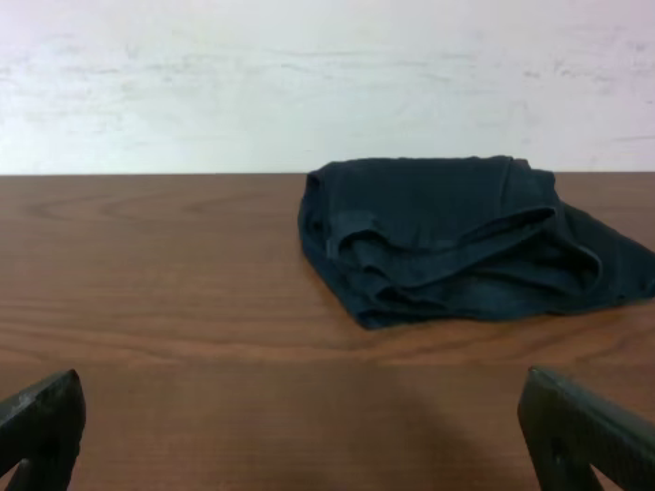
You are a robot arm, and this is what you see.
Query: Where is the cloth at (444, 237) left-right relative to the gripper fingers, and how far?
Result: Right by 128 mm.
Query: Measured only along the gripper's pointing direction, how far away from the fingertips is the cloth at (444, 237)?
Result: 293 mm.
